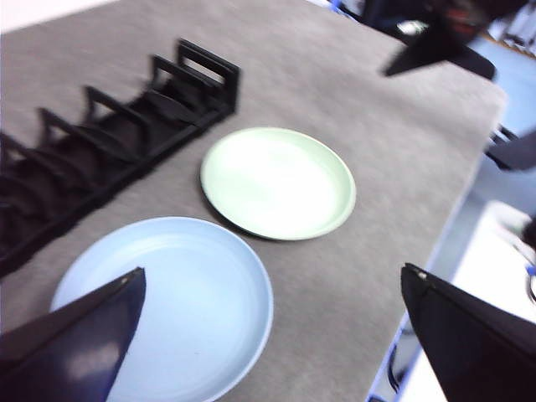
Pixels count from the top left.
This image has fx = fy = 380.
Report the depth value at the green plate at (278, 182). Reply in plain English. Somewhere near 51.9 cm.
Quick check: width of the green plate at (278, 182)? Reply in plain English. Close to 20.8 cm.
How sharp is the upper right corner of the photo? Blurry and out of focus
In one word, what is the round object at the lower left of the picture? Plate
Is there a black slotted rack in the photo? Yes, there is a black slotted rack on the left side.
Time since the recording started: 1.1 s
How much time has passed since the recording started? 1.1 seconds have passed since the recording started.
